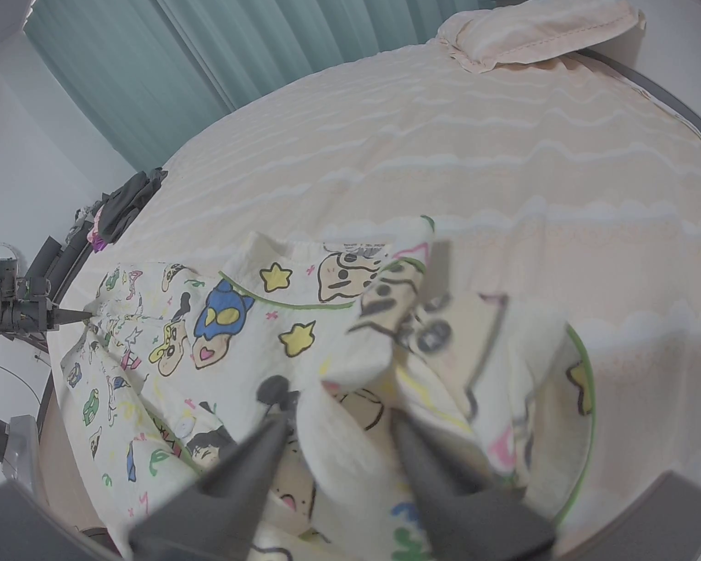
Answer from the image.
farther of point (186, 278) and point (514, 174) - point (186, 278)
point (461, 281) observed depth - 11.7cm
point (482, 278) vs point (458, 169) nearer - point (482, 278)
